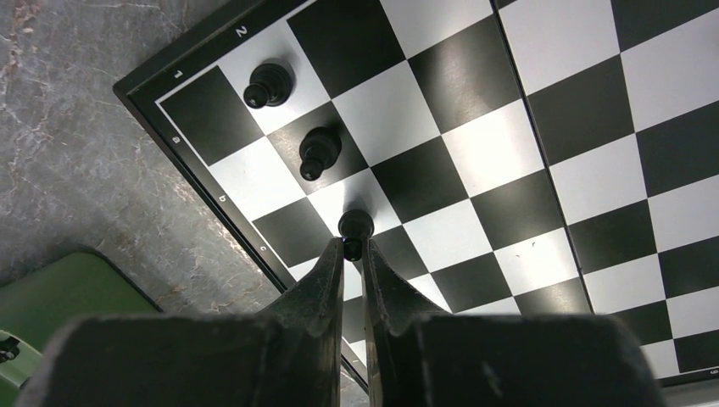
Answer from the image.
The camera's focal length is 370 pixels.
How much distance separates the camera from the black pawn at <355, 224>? Close to 15.8 cm.
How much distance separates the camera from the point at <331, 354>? Close to 7.1 cm.
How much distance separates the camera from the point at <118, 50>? Close to 15.3 cm.
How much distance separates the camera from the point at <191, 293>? Close to 22.6 cm.
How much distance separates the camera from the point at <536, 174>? Close to 14.8 cm.
